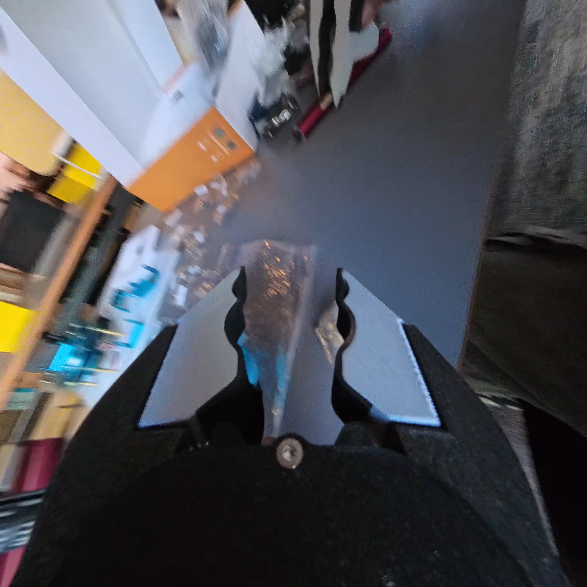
1. Tell which is farther away: point (571, 438) or point (137, 349).
point (137, 349)
2. Which lies at a shorter distance from the camera: point (521, 447) or point (349, 311)?
point (349, 311)
3. How far away from the viewer does point (439, 276) sit, in inches?
7.5
4. How far into the scene is point (135, 177), counting from the camera, in inches?
18.9
5. How far does the camera sit from point (200, 101), in inches?
19.0
6. Please give distance of point (135, 177) from point (137, 349). Report lengths in inches.
13.0
7. what is distance between point (571, 438) and point (521, 447)
Report lengths in inches.
20.2
